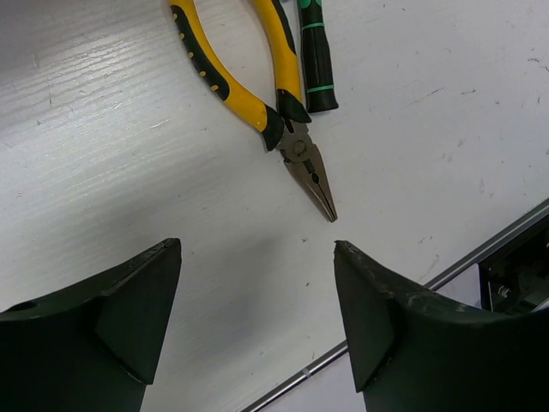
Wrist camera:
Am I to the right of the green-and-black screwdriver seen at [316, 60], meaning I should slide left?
nope
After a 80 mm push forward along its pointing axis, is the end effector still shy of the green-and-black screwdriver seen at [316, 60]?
yep
